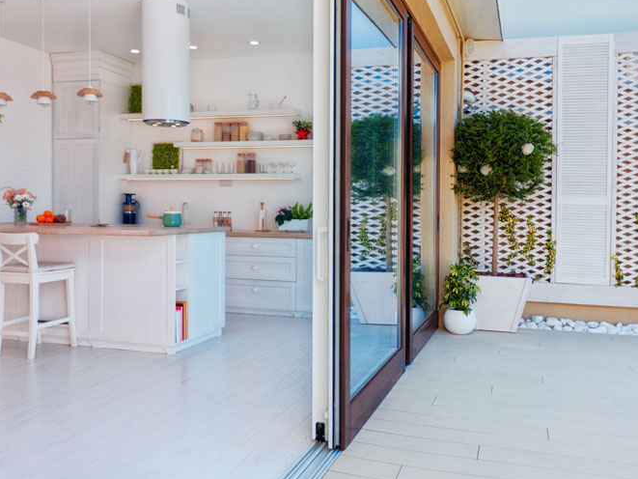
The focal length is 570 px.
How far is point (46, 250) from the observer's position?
185 inches

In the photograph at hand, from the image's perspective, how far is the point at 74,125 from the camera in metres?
6.71

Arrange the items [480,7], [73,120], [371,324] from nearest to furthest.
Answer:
[371,324] < [480,7] < [73,120]

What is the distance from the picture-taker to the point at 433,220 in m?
5.05

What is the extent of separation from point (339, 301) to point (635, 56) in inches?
172

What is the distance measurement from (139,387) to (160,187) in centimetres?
388

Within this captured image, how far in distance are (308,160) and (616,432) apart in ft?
14.3

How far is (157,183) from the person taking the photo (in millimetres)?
6958

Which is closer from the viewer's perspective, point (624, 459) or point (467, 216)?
point (624, 459)

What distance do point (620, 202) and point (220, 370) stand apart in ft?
13.1

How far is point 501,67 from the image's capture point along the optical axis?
5629 millimetres

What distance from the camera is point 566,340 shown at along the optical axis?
4822mm

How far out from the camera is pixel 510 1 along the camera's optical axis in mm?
5652

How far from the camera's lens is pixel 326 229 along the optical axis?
2.56 metres

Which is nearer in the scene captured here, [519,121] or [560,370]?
[560,370]

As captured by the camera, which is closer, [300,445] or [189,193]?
[300,445]

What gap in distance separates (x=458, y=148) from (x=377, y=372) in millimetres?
2719

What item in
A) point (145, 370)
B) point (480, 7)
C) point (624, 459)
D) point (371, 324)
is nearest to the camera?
point (624, 459)

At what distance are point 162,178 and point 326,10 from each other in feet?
14.8

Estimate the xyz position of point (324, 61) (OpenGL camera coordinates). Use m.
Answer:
(0.03, 0.78, -2.52)

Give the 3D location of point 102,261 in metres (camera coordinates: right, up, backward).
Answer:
(-1.64, -0.17, -4.43)

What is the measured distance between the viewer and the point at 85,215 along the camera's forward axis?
675 cm

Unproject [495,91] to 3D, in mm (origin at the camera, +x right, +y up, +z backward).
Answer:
(1773, 1487, -5653)
